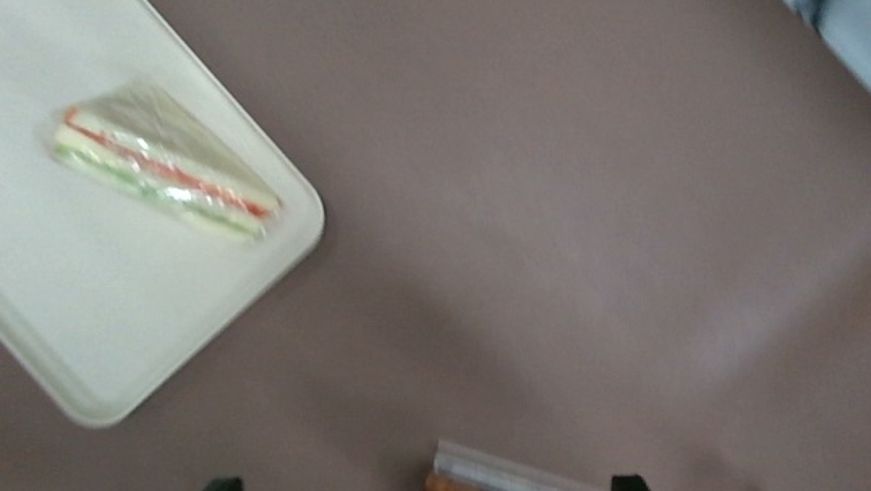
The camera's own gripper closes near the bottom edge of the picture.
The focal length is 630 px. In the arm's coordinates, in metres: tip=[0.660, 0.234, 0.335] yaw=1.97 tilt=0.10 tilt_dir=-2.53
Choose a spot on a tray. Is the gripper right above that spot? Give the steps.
Tray: at (101, 290)
Where the gripper would land: (473, 324)
Error right in the picture ≈ -0.297 m
Error up in the picture ≈ 0.031 m
Picture right, in the arm's axes = (cos(yaw), sin(yaw)) = (cos(1.97), sin(1.97)) = (-0.389, 0.921)
Picture up, in the arm's axes = (-sin(yaw), cos(yaw)) = (-0.921, -0.389)
Move = error right × picture right + error up × picture up = -0.297 × (-0.389, 0.921) + 0.031 × (-0.921, -0.389) = (0.087, -0.286) m
Goal = tip + move = (0.660, 0.234) + (0.087, -0.286) = (0.747, -0.052) m
Length of the move = √(0.087² + (-0.286)²) = 0.299 m
Lined up (within 0.02 m)? 0.299 ≥ 0.02, so no
